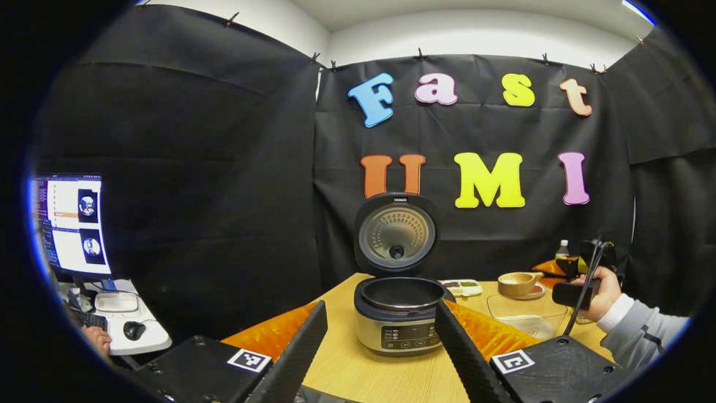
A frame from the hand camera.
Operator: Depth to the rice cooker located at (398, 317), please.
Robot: 39.5 cm
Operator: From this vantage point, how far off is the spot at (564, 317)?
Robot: 40.0 cm
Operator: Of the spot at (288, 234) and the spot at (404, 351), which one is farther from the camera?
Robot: the spot at (288, 234)
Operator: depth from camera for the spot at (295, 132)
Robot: 112.6 cm
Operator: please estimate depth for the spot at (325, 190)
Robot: 119.7 cm
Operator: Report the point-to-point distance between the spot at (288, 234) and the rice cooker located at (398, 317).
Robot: 81.7 cm
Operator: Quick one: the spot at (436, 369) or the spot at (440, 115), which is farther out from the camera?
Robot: the spot at (440, 115)
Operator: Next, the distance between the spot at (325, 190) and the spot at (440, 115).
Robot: 75.1 cm
